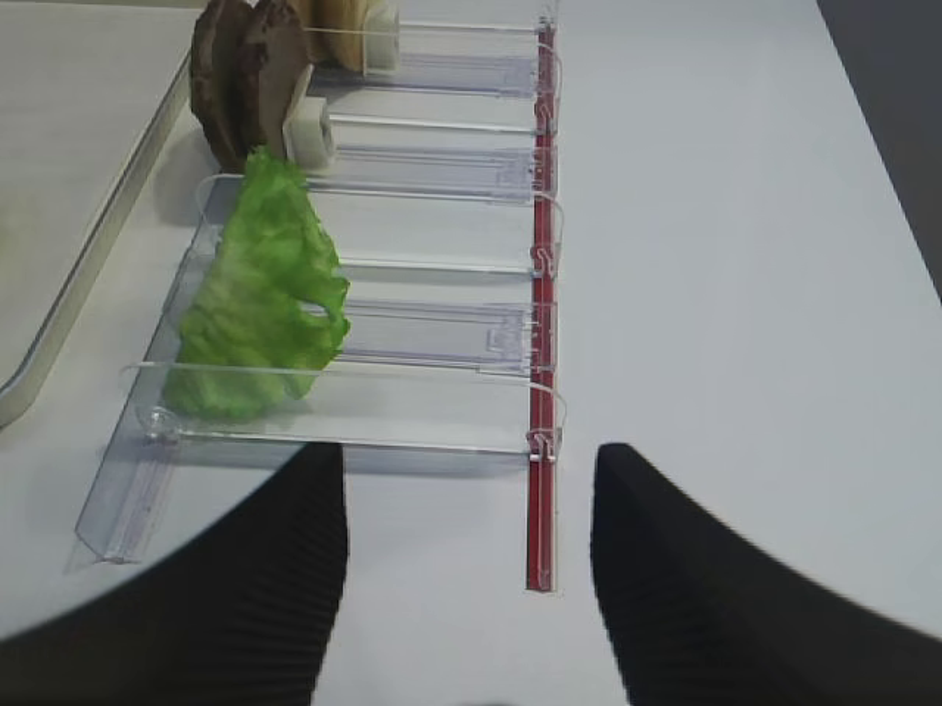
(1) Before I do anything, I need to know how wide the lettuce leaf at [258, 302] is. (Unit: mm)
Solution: 63 mm.
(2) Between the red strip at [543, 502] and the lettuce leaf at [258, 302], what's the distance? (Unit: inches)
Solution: 5.6 in.
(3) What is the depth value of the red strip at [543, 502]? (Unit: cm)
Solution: 29.9 cm.
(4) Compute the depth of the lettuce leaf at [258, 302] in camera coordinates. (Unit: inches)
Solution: 11.5 in.
